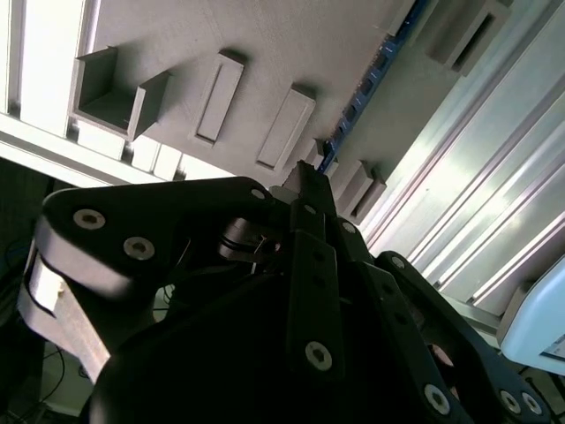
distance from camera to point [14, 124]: 9.6 inches.
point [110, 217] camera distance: 3.1 inches.
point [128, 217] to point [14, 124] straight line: 9.1 inches.
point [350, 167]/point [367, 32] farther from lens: Point [350, 167].
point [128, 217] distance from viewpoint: 3.2 inches.
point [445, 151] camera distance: 9.5 inches.
